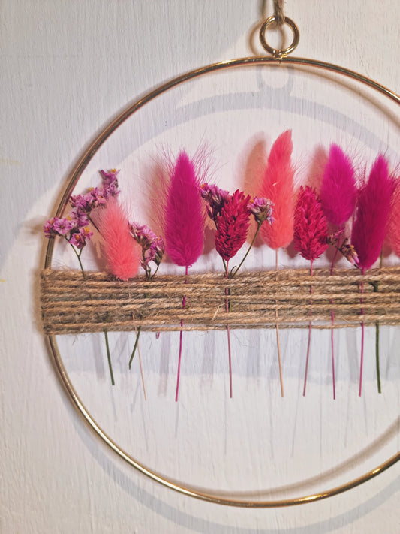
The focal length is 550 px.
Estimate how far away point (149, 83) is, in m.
0.247
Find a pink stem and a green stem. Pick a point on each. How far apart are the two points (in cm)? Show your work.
Pink stem: at (332, 333), depth ≈ 24.9 cm
Green stem: at (109, 357), depth ≈ 24.9 cm
Offset in the image plane ≈ 10.2 cm
Depth offset = 24.9 - 24.9 = 0.0 cm
Straight-line distance = sqrt(offset in the image plane^2 + depth offset^2) = sqrt(10.2^2 + 0.0^2) = 10.2 cm
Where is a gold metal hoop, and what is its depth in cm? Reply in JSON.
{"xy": [279, 50], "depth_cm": 24.1}
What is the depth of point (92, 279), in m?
0.244
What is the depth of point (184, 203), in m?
0.235
